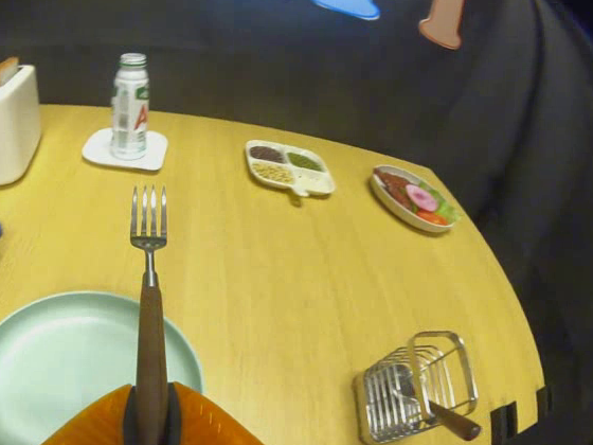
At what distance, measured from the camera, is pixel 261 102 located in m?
0.698

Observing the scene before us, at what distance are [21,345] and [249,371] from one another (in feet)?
0.667

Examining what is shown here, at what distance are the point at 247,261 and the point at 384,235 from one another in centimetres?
25.8

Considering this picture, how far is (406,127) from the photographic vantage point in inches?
31.88

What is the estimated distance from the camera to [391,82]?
719 millimetres

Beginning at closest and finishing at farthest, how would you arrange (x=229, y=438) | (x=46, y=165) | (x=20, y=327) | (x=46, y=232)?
(x=229, y=438) < (x=20, y=327) < (x=46, y=232) < (x=46, y=165)

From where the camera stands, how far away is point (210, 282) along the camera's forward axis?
0.355m

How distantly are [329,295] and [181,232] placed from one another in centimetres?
19.8

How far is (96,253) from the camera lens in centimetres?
32.2

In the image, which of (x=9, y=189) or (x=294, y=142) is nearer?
(x=9, y=189)

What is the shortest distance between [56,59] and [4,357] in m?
0.644

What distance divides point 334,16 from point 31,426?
83.4 centimetres

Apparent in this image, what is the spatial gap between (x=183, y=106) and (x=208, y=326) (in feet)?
1.794

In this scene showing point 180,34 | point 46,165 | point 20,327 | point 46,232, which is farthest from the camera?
point 180,34

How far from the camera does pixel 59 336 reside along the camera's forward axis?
0.728 feet

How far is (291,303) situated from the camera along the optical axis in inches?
14.71

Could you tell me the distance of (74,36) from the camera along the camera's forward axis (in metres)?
0.482

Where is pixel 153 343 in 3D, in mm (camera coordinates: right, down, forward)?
(-57, 58, 126)

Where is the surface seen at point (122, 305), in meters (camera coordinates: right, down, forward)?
(-0.146, 0.083, 0.262)

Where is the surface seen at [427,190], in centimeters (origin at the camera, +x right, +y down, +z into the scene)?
(28.9, -8.1, 71.1)

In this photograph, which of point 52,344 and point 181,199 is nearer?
point 52,344

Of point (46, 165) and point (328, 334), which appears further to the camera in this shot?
point (46, 165)

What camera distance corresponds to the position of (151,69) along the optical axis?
0.584m
